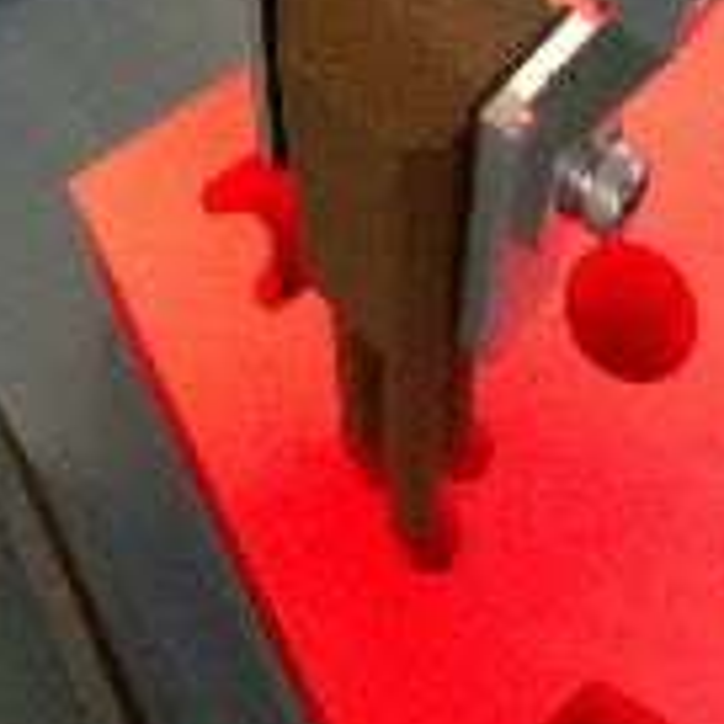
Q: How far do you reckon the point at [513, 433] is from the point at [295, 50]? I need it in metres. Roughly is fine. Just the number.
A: 0.11
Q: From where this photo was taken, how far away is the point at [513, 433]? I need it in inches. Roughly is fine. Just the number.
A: 8
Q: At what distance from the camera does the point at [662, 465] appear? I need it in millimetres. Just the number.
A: 203
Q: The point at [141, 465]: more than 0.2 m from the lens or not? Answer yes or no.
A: Yes.
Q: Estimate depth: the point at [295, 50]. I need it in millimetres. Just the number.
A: 125
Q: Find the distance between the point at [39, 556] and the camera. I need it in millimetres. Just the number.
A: 188
